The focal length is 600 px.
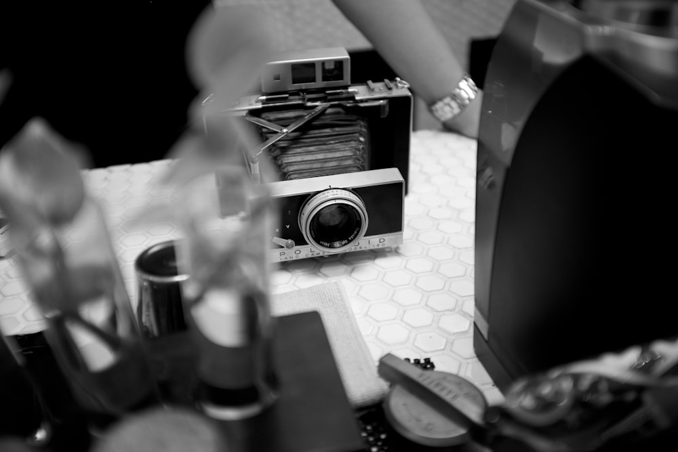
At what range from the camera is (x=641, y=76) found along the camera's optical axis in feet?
0.96

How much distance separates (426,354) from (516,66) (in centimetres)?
28

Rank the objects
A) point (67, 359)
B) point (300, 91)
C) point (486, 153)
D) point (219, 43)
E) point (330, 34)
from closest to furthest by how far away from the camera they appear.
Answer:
point (219, 43) < point (67, 359) < point (486, 153) < point (300, 91) < point (330, 34)

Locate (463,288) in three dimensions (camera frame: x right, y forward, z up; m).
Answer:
(0.13, 0.64, -0.07)

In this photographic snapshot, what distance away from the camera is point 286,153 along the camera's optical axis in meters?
0.80

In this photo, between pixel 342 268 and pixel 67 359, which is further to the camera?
pixel 342 268

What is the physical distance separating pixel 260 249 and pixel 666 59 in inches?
8.5

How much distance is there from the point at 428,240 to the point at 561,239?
1.19 ft

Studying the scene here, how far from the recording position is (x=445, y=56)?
84 centimetres

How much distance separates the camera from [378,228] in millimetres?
705

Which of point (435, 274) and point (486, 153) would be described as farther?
point (435, 274)

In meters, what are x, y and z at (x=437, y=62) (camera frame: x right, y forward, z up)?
(0.14, 0.84, 0.23)

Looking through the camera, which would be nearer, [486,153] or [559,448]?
[559,448]

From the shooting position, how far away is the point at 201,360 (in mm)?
369

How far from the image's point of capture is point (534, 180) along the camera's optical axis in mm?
399

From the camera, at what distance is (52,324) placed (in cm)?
33

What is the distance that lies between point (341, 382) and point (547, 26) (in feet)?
0.86

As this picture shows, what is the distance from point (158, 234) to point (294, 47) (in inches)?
40.9

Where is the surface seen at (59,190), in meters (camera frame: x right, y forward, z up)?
(-0.14, 0.30, 0.02)

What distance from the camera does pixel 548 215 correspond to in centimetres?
39

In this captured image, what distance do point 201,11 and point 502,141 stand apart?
0.82 metres

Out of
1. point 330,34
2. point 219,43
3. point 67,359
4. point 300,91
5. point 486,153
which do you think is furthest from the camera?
point 330,34

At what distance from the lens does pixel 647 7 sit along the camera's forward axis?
0.94 ft
